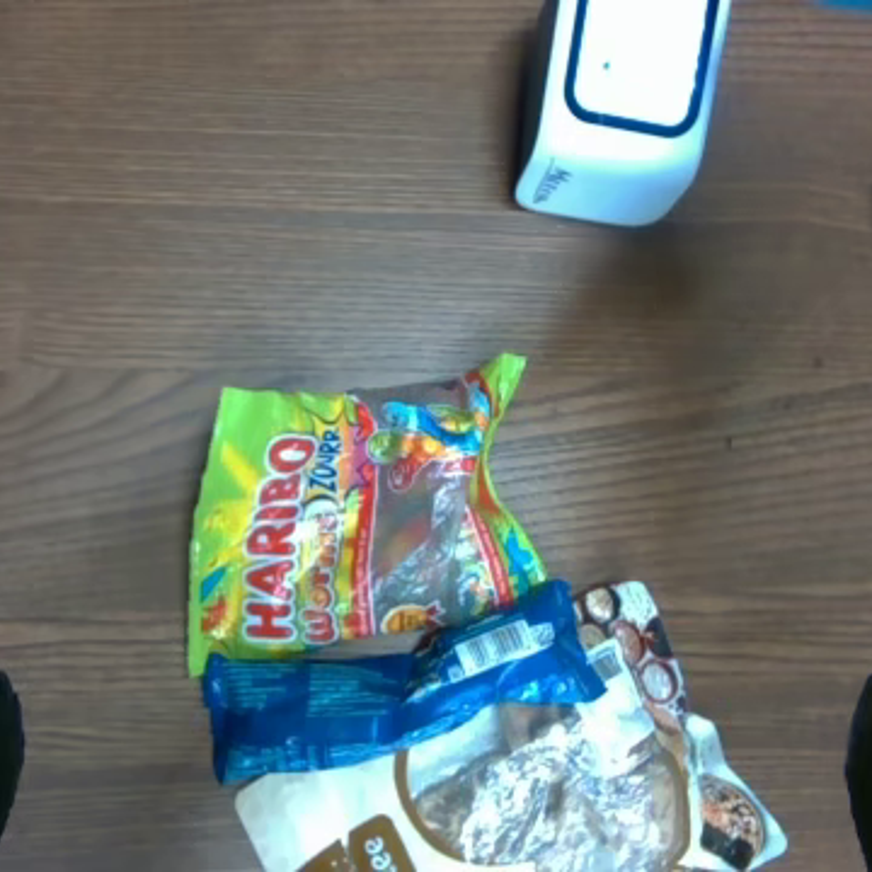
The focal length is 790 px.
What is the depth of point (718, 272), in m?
0.47
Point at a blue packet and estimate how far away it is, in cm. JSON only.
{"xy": [311, 715], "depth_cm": 35.7}
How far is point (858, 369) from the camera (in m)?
0.47
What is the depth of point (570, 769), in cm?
37.6
